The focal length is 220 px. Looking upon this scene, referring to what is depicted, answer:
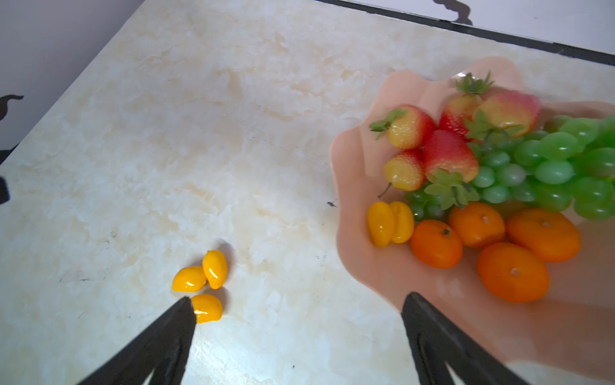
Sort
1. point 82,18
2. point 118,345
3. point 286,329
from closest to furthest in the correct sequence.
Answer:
1. point 286,329
2. point 118,345
3. point 82,18

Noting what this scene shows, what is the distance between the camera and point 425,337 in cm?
8.5

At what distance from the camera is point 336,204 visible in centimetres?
26.1

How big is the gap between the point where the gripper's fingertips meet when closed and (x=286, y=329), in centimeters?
16.0

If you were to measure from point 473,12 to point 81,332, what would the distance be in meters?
0.667

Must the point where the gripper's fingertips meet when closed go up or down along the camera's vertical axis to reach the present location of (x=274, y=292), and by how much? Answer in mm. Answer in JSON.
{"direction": "down", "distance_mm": 59}

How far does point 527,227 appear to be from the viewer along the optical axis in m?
0.185

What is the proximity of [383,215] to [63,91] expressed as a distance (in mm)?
667

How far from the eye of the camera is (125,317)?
25.6 centimetres

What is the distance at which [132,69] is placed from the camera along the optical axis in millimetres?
403

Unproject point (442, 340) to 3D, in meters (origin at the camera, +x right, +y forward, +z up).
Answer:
(0.049, 0.074, -0.050)

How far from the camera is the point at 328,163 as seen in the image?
28.0 centimetres

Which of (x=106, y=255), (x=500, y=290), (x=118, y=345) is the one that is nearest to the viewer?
(x=500, y=290)

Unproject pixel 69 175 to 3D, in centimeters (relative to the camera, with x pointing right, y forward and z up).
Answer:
(-36.9, 34.3, 1.6)

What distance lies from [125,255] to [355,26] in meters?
0.463

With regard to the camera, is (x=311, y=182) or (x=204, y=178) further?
(x=204, y=178)

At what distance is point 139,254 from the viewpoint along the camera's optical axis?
0.917ft

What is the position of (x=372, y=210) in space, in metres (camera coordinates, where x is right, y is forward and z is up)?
(0.071, 0.213, -0.023)

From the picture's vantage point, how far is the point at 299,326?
8.87 inches

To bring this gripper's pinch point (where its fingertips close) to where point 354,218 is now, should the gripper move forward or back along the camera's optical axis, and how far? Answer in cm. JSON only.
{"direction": "forward", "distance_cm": 11.4}

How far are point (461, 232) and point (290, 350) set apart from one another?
20.0cm

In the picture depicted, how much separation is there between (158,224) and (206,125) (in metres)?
0.149

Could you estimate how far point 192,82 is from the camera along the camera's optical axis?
1.200ft

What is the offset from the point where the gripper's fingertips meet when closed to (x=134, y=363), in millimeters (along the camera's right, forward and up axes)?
(-50, -32, 2)

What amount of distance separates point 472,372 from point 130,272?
0.343m

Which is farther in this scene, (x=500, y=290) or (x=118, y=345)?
(x=118, y=345)

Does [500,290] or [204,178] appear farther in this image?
[204,178]
